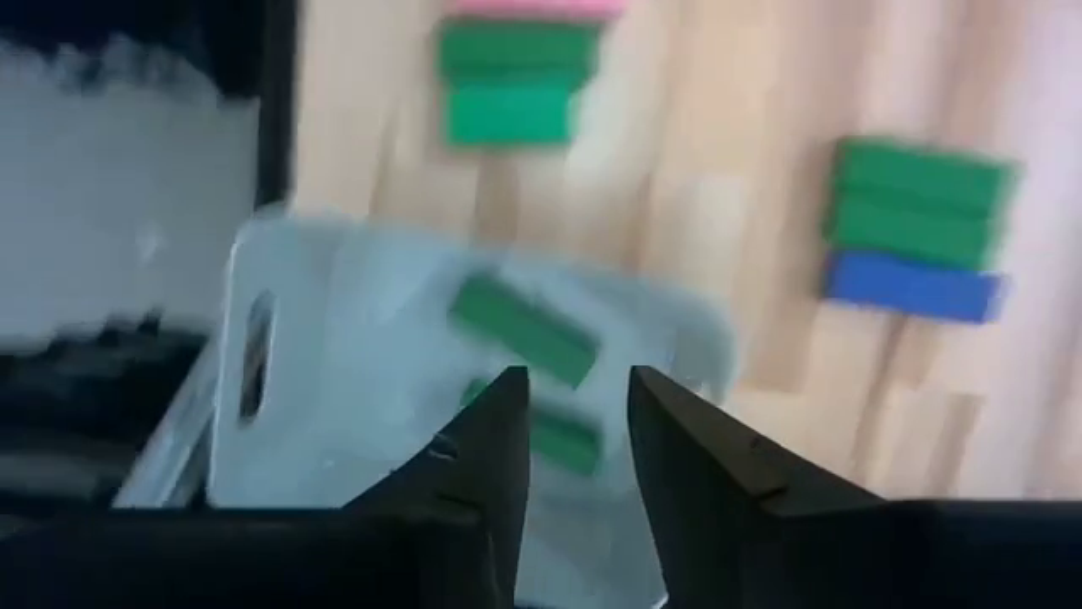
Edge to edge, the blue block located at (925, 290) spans 0.9 inches.
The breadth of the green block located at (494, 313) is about 1.0 inches.
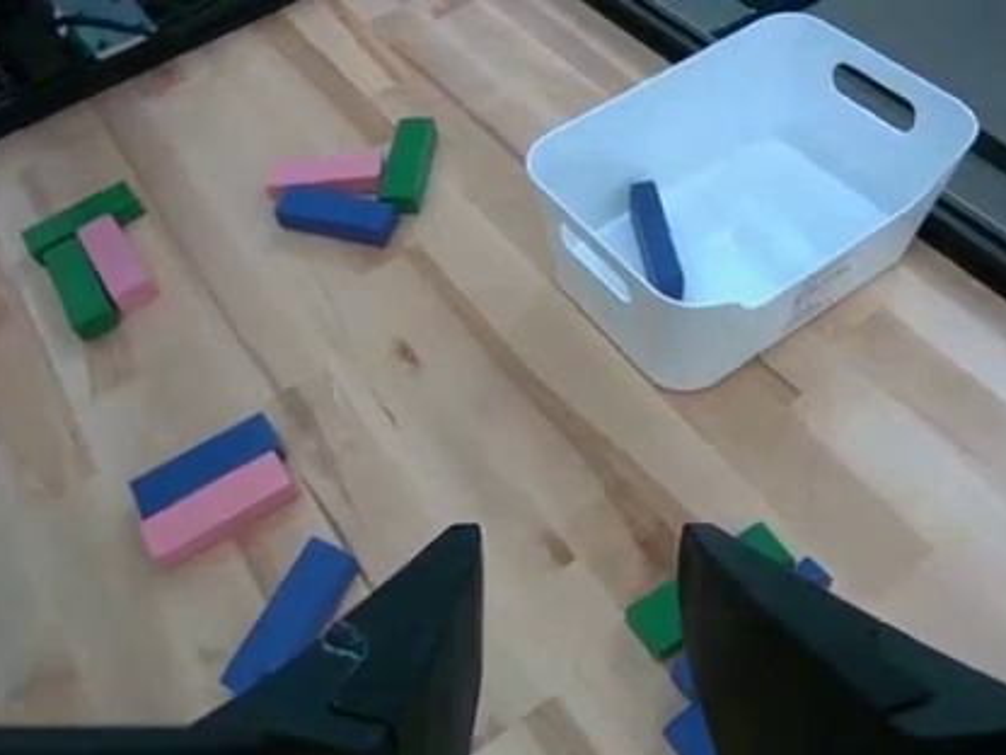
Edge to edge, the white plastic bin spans 8.2 inches.
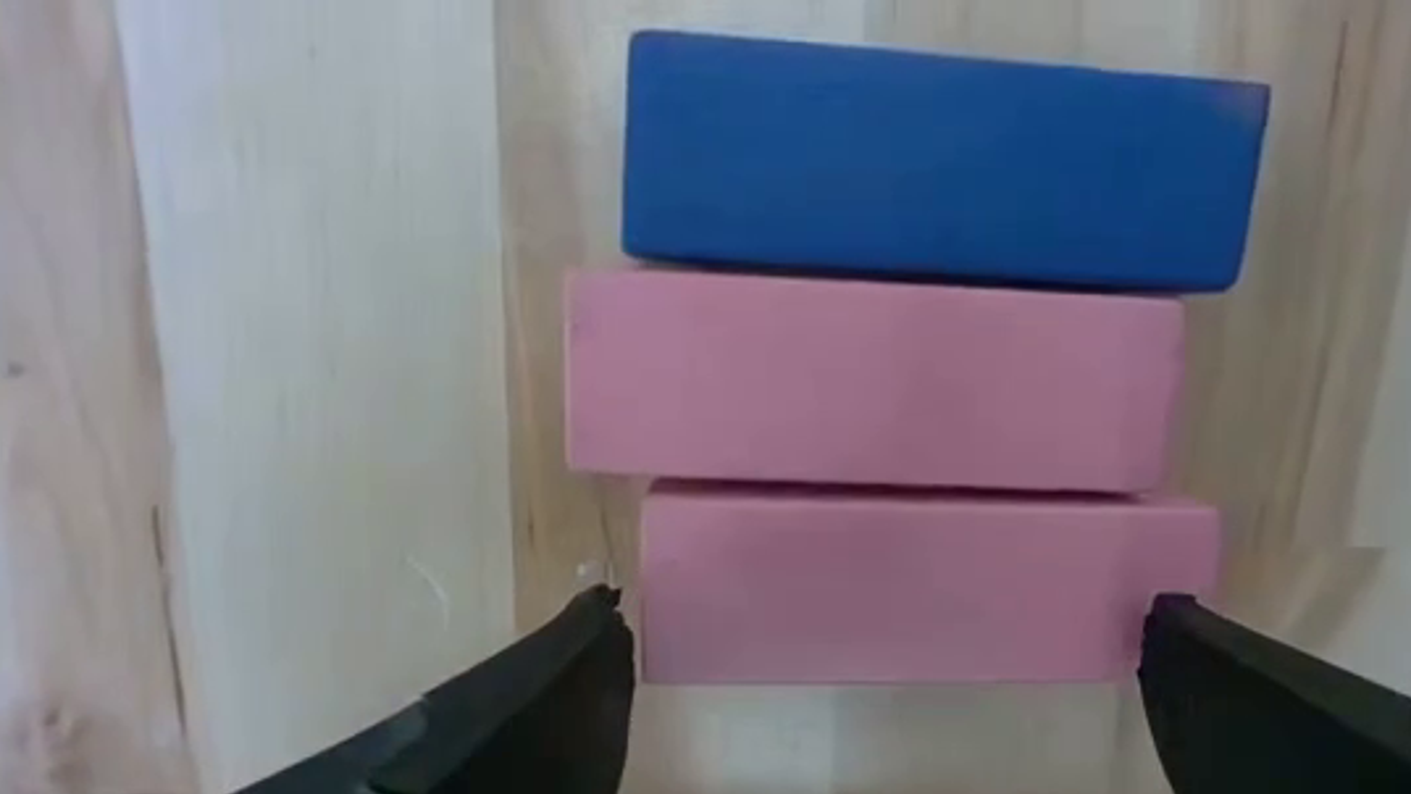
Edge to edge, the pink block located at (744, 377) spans 0.9 inches.
